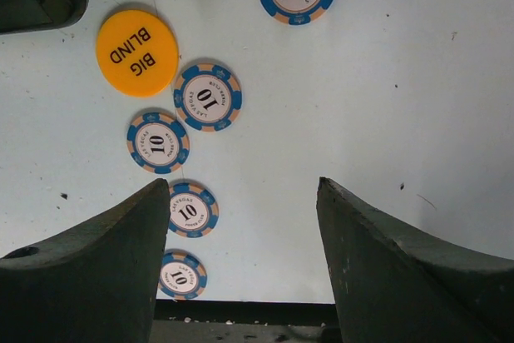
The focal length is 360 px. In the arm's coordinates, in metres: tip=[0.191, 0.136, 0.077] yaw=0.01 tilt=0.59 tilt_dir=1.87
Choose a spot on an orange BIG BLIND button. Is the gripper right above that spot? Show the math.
Orange BIG BLIND button: pixel (136, 45)
Spot straight below the gripper: (264, 137)
Offset right in the image ~ -0.072 m
Offset up in the image ~ 0.053 m
Image right, in the arm's axes = (cos(yaw), sin(yaw)) = (cos(0.01), sin(0.01)) = (1.000, 0.010)
Image up, in the arm's axes = (-sin(yaw), cos(yaw)) = (-0.010, 1.000)
Move = offset right * image right + offset up * image up = -0.072 * (1.000, 0.010) + 0.053 * (-0.010, 1.000) = (-0.073, 0.052) m
Target = tip + move = (0.191, 0.136) + (-0.073, 0.052) = (0.118, 0.188) m
Distance to move = sqrt((-0.073)**2 + 0.052**2) = 0.090 m
Lined up (within 0.02 m)? 0.090 >= 0.02, so no
